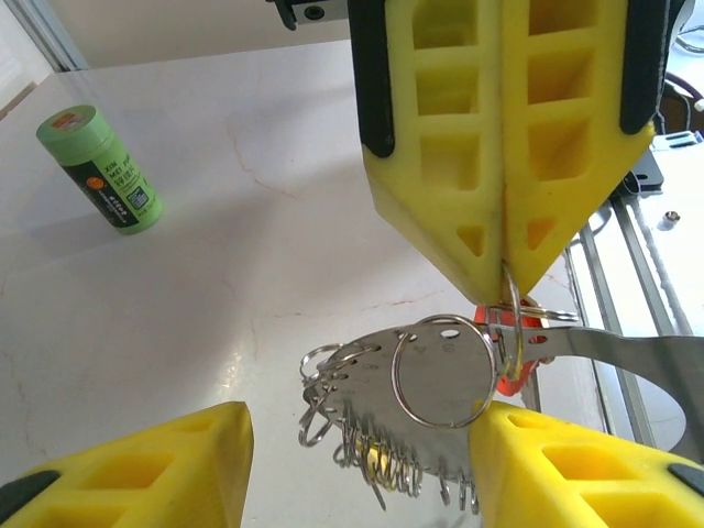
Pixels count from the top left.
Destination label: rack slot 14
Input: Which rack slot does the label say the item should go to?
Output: Rack slot 14
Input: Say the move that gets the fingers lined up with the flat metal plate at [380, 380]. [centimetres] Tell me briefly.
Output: Jog 0.5 centimeters to the right and 0.2 centimeters up.
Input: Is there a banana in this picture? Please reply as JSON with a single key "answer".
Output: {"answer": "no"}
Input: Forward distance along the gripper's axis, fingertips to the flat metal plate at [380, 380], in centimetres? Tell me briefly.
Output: The flat metal plate at [380, 380] is 1.2 centimeters ahead.
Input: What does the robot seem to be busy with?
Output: It seems to be handling a metal plate with many wire rings or hooks attached to it.
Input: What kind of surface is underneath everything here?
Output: A glossy white tabletop
